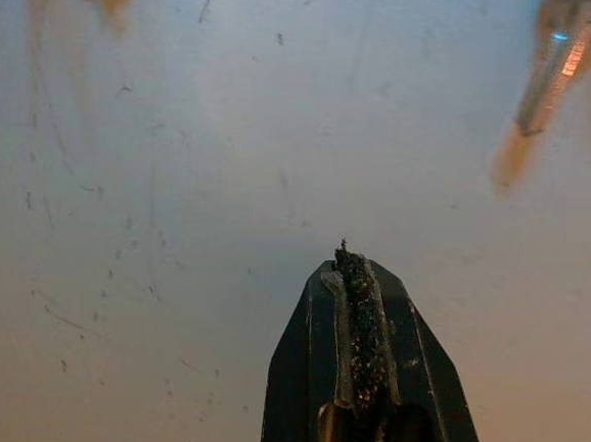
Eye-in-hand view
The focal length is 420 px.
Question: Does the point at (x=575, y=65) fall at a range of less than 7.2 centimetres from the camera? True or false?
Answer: false

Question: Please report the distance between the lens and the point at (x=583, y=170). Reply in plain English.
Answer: Somewhere near 10 centimetres.

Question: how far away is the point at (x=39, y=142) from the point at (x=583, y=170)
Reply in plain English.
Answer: About 18 centimetres.

